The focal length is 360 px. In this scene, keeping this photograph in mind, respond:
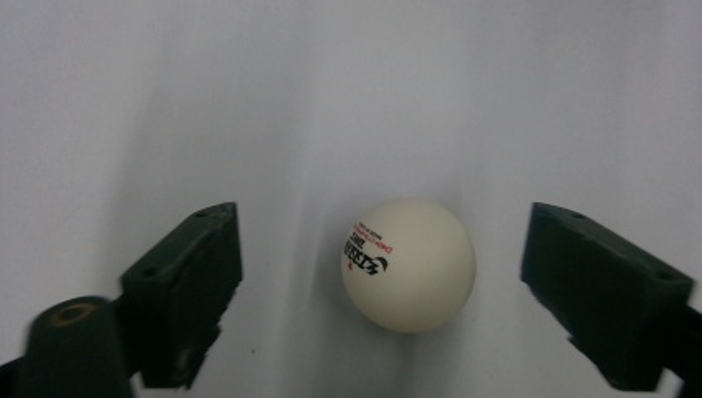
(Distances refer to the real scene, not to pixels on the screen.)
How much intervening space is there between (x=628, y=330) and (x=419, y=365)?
7.6 cm

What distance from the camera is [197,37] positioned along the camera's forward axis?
0.153 metres

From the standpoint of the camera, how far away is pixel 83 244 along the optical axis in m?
0.140

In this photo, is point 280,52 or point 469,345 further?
point 280,52

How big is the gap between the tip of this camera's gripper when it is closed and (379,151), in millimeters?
38

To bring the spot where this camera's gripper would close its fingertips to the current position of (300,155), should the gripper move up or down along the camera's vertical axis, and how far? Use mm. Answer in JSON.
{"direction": "up", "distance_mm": 24}

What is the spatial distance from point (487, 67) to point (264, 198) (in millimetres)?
104

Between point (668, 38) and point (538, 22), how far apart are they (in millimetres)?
51

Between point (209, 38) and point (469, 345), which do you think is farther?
point (209, 38)

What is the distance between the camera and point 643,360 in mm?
64

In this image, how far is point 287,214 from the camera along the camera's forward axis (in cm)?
13.8

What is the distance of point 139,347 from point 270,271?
0.071m

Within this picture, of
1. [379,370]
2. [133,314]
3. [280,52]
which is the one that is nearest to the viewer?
[133,314]

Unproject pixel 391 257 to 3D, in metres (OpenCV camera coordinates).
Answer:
(0.011, 0.016, 0.096)

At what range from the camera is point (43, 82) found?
15.2cm

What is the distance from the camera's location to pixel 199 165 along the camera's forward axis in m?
0.143

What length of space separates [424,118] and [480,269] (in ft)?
0.202

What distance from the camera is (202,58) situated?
5.95 inches

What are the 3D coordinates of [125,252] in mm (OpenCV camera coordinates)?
(-87, 21, 138)

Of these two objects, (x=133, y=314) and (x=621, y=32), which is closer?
(x=133, y=314)

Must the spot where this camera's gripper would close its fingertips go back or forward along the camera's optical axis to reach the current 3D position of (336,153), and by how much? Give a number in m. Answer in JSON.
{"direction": "forward", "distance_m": 0.029}

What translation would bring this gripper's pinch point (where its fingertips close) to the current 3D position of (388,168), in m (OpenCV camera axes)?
(0.004, -0.018, 0.027)

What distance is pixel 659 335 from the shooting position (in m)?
0.062

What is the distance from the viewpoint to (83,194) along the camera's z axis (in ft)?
0.469

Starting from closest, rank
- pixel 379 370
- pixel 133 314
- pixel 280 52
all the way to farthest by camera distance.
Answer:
1. pixel 133 314
2. pixel 379 370
3. pixel 280 52

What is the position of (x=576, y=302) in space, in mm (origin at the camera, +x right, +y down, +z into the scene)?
(49, 22, 76)

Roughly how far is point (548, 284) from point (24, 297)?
0.181 m
